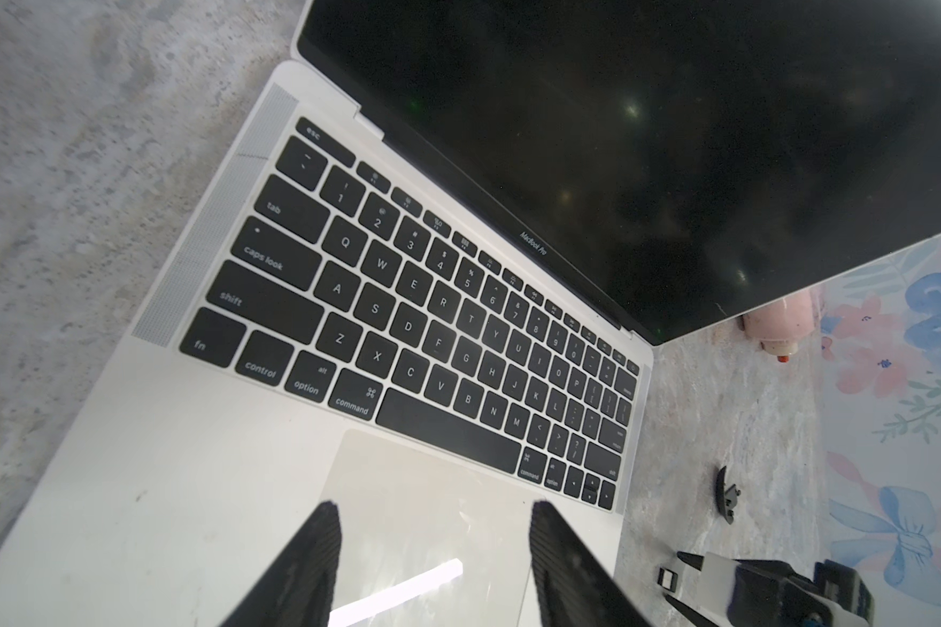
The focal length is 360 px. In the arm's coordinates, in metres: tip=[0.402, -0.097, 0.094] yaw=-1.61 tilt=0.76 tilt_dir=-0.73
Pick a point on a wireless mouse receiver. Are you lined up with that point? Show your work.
Wireless mouse receiver: pixel (666, 580)
Spot straight below the gripper: (352, 449)
Gap right in the image: about 0.259 m
Gap up in the image: about -0.134 m
Image right, in the arm's axes = (cos(yaw), sin(yaw)) = (cos(-1.61), sin(-1.61)) = (-0.039, -0.999)
Image up, in the arm's axes = (-sin(yaw), cos(yaw)) = (0.999, -0.039)
Move = gap right * image right + gap up * image up = 0.259 * (-0.039, -0.999) + (-0.134) * (0.999, -0.039) = (-0.144, -0.254) m
Goal = tip + move = (0.402, -0.097) + (-0.144, -0.254) = (0.258, -0.351) m
Length of the move = sqrt((-0.144)^2 + (-0.254)^2) = 0.292 m
Lined up (within 0.02 m)? 0.292 >= 0.02, so no
